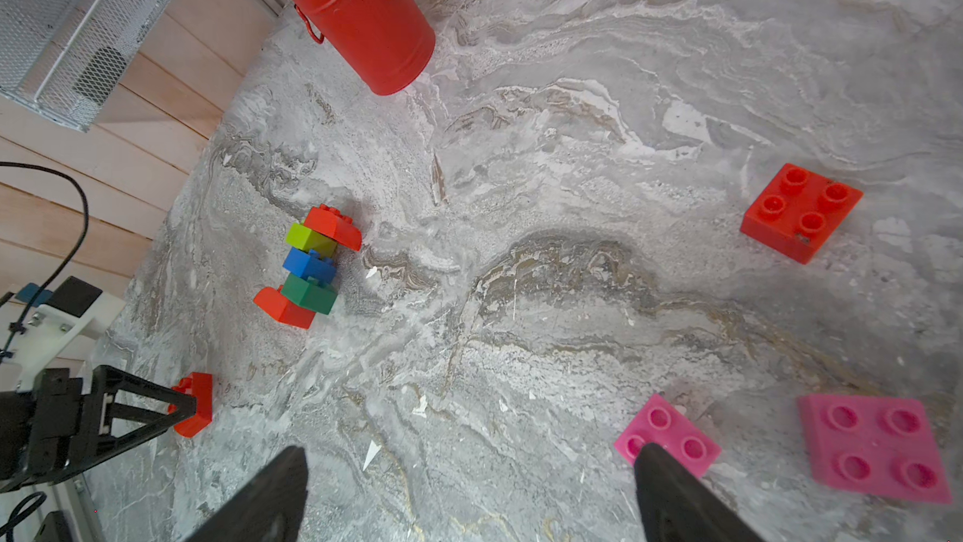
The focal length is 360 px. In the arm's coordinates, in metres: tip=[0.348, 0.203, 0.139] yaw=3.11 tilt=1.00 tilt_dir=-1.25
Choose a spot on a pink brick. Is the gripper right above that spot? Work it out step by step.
Pink brick: at (874, 448)
Spot straight below the gripper: (587, 457)
Gap right in the picture ≈ 0.111 m
Gap up in the picture ≈ 0.006 m
Picture right, in the arm's axes = (cos(yaw), sin(yaw)) = (cos(3.11), sin(3.11)) = (-1.000, 0.032)
Picture up, in the arm's axes = (-sin(yaw), cos(yaw)) = (-0.032, -1.000)
Move = gap right × picture right + gap up × picture up = 0.111 × (-1.000, 0.032) + 0.006 × (-0.032, -1.000) = (-0.111, -0.002) m
New position = tip + move = (0.348, 0.203) + (-0.111, -0.002) = (0.237, 0.201) m
Length of the move = √((-0.111)² + (-0.002)²) = 0.111 m
Lined up (within 0.02 m)? 0.111 ≥ 0.02, so no
